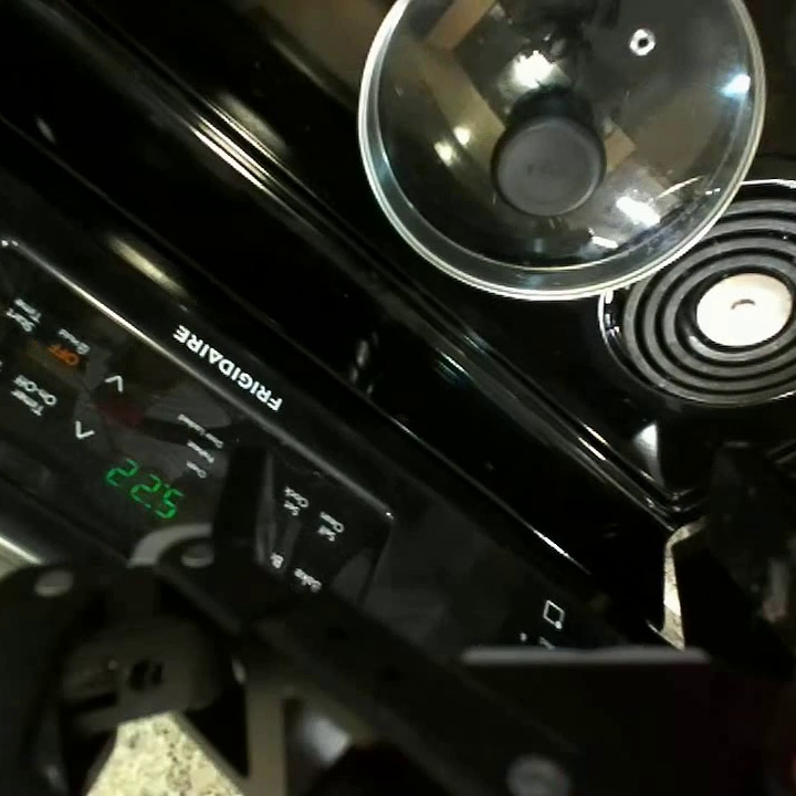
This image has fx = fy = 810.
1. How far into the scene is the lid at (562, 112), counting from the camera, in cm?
Around 38.3 centimeters.
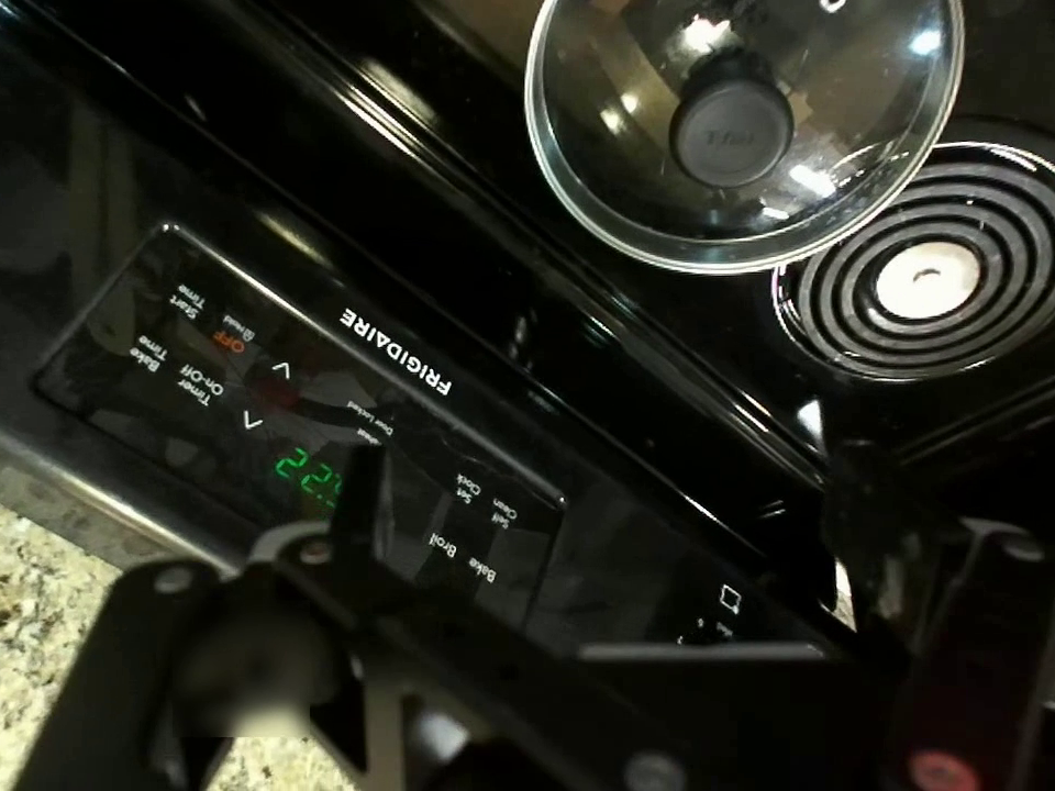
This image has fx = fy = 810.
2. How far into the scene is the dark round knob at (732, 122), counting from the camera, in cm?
Around 36.0 centimeters.
